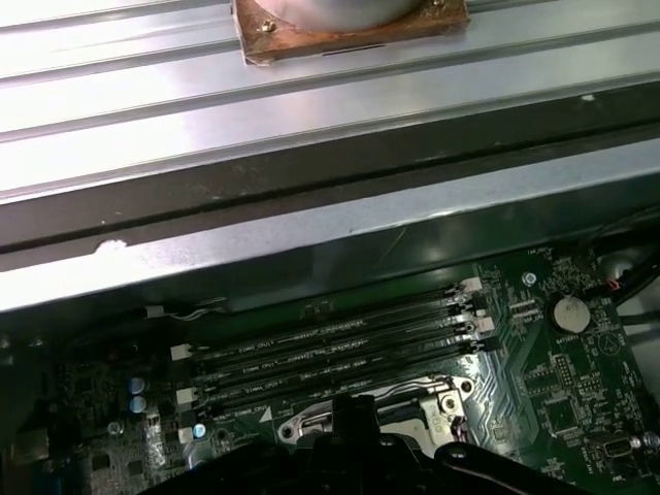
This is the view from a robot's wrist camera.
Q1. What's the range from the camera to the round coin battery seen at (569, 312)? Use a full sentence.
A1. In this image, the depth of the round coin battery seen at (569, 312) is roughly 22 centimetres.

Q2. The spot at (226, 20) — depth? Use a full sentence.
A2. The spot at (226, 20) is at a depth of 29 centimetres.

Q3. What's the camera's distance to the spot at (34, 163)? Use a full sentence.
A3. From the lens, the spot at (34, 163) is about 25 centimetres away.

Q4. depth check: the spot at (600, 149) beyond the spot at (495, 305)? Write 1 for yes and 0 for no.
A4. 0

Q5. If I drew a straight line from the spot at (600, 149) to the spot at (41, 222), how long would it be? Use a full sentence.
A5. distance from the spot at (600, 149) to the spot at (41, 222) is roughly 11 centimetres

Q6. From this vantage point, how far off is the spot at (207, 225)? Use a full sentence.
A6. Seen from the camera, the spot at (207, 225) lies at a depth of 7 centimetres.

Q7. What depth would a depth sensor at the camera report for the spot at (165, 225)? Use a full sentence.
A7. The spot at (165, 225) lies at roughly 7 centimetres from the camera.

